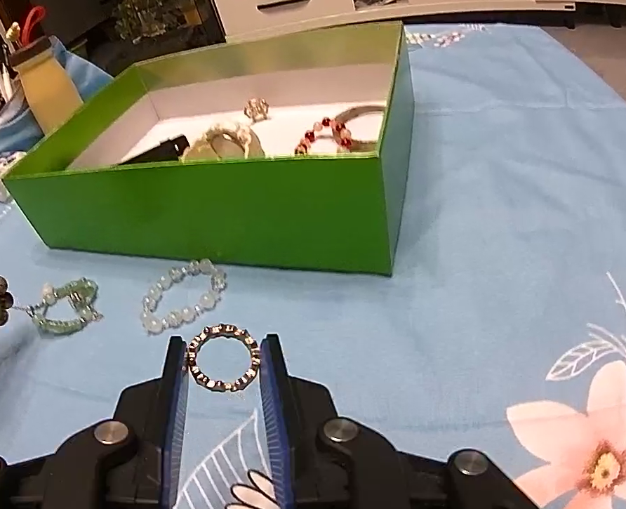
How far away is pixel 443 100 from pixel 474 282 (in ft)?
0.672

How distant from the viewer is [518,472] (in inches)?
5.54

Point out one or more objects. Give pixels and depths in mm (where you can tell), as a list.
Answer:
- worktop [515,232]: 230 mm
- studded ring [224,359]

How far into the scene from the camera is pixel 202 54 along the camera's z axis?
14.39 inches

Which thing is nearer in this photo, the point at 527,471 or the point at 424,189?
the point at 527,471

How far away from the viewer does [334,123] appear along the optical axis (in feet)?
1.042

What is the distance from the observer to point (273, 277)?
0.790 ft

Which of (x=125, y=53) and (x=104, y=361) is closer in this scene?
(x=104, y=361)

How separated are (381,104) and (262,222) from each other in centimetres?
19.9

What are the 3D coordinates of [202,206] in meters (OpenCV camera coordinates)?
(-0.058, -0.025, 0.221)

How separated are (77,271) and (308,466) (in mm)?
263

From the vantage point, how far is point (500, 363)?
6.98 inches

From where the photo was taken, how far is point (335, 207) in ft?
0.655

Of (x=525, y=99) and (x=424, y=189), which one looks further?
(x=525, y=99)

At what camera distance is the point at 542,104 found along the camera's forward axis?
321mm

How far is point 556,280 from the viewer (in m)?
0.201

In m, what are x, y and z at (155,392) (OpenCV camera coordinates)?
(-0.035, 0.032, 0.090)

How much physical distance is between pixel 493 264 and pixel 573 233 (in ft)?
0.193
